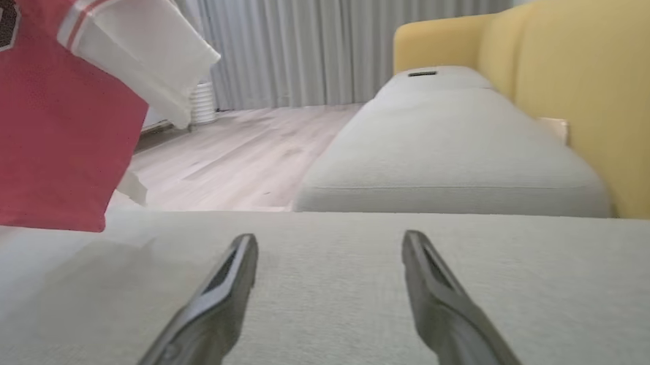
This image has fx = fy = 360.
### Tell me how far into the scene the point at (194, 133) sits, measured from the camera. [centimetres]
I'd estimate 317.6 cm.

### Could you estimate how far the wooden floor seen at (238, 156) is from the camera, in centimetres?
230.8 cm from the camera.

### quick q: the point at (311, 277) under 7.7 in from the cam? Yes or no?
no

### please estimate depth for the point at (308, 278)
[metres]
I'd say 0.317 m.

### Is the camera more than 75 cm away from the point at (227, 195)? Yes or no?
yes

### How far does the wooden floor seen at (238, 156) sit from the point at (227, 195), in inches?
Just about 26.7 in.

